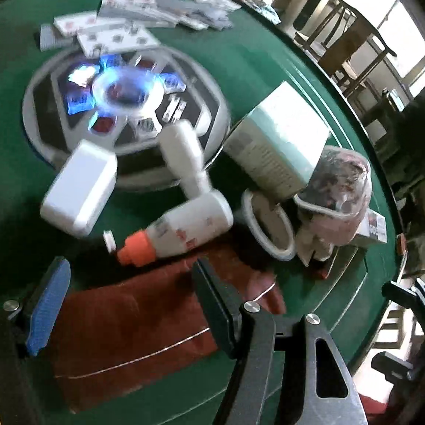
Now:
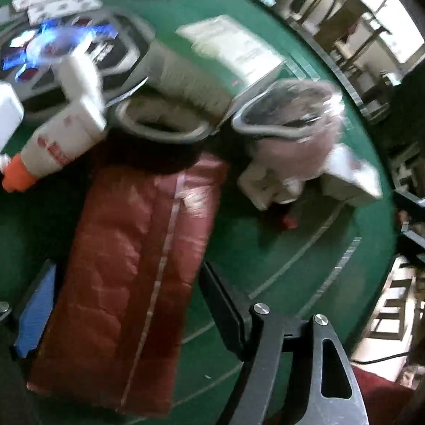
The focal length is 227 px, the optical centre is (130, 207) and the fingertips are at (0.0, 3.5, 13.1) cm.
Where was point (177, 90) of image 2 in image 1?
[255, 167]
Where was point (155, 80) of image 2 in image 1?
[234, 152]
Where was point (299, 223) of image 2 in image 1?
[329, 272]
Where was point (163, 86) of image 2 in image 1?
[242, 160]
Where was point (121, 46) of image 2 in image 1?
[193, 104]
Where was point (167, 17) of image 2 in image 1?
[222, 66]
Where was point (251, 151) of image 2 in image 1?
[302, 217]
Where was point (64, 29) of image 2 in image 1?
[129, 71]
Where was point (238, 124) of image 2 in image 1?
[299, 200]
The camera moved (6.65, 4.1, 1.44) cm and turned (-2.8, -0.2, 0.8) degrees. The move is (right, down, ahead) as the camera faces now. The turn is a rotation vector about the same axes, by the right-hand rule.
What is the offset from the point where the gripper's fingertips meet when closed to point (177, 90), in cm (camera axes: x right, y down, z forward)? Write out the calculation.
Match in image 1: (255, 167)
Lens distortion: too large to triangulate
Estimated depth ≈ 14.3 cm
Right of the camera ≈ 3.3 cm
Down from the camera ≈ -8.3 cm
Offset = (right, down, depth) - fingertips = (3.3, -8.3, 14.3) - (0.0, 3.5, 13.1) = (3.3, -11.8, 1.2) cm
Between the fingers? no
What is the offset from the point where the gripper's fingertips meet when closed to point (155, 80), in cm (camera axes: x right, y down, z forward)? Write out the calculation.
Match in image 1: (234, 152)
Lens distortion: too large to triangulate
Estimated depth ≈ 15.3 cm
Right of the camera ≈ 1.9 cm
Down from the camera ≈ -9.7 cm
Offset = (right, down, depth) - fingertips = (1.9, -9.7, 15.3) - (0.0, 3.5, 13.1) = (1.9, -13.2, 2.2) cm
Between the fingers? no
